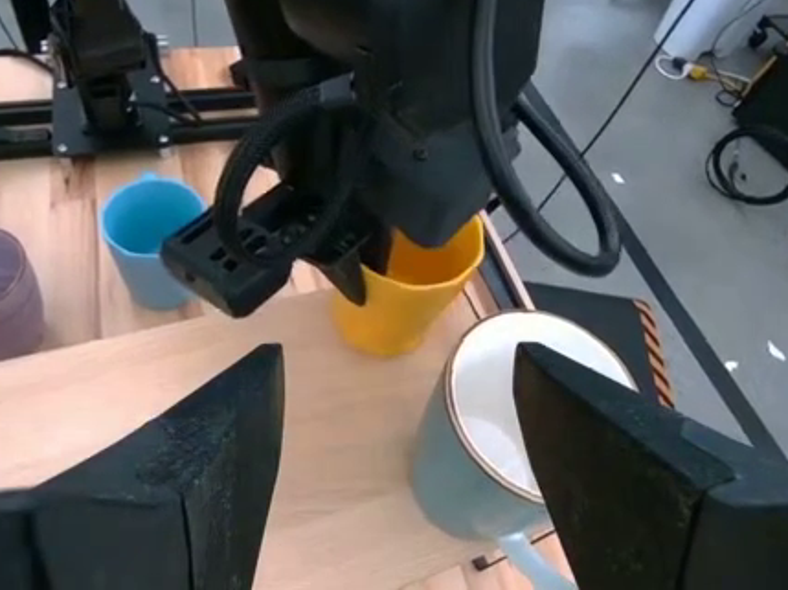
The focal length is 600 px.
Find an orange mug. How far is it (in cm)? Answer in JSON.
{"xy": [403, 302], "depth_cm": 33.9}
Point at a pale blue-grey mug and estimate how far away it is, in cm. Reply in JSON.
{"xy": [496, 429], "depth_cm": 26.0}
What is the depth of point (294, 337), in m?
0.410
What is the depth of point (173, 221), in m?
0.555
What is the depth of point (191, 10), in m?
2.341
